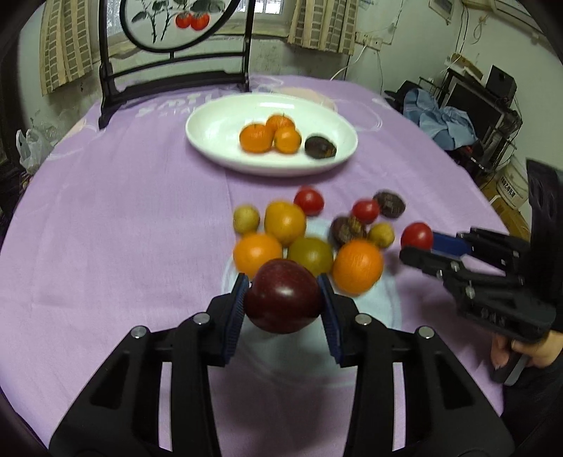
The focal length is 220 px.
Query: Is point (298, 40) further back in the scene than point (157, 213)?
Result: Yep.
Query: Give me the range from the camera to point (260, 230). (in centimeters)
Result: 20.5 cm.
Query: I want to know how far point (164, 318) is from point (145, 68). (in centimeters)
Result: 50.0 cm.
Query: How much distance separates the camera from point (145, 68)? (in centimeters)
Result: 31.4 cm.
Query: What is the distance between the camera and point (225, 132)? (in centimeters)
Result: 30.4 cm.
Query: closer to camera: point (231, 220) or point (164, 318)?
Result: Point (164, 318).
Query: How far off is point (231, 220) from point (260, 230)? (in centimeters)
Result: 3.1 cm.
